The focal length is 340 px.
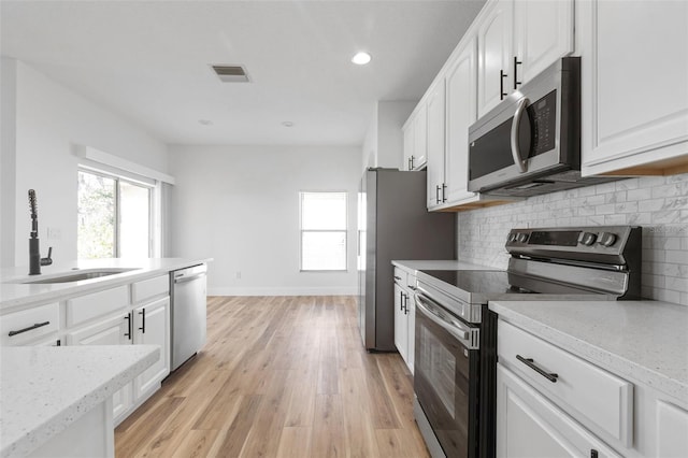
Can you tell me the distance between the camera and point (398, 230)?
306 centimetres

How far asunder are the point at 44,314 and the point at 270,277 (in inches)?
176

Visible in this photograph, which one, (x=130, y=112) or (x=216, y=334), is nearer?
(x=216, y=334)

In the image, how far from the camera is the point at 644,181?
125 cm

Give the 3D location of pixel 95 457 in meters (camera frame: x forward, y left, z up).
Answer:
(0.56, 0.41, -0.38)

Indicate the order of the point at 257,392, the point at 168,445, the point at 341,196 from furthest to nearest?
1. the point at 341,196
2. the point at 257,392
3. the point at 168,445

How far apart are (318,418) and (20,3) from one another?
3367 millimetres

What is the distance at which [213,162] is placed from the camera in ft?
19.4

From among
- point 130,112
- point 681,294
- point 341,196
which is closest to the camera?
point 681,294

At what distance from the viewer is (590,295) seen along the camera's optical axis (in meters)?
1.23

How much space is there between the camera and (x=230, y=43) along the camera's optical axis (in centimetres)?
274

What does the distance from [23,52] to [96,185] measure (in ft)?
5.75

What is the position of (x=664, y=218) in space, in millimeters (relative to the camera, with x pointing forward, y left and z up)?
(1174, -1112, 35)

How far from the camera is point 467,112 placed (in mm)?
2113

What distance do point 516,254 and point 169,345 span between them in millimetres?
2462

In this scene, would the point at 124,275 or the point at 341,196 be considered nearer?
the point at 124,275

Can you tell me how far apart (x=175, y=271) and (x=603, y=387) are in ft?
8.73

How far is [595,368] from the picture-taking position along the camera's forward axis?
0.74 metres

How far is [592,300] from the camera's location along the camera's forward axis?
1.20 metres

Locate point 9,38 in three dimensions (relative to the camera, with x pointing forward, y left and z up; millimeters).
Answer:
(2705, 2675, 1524)

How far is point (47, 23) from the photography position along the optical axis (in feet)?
8.22

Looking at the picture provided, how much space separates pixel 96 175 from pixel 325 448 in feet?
14.4

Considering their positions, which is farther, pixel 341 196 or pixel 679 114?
pixel 341 196
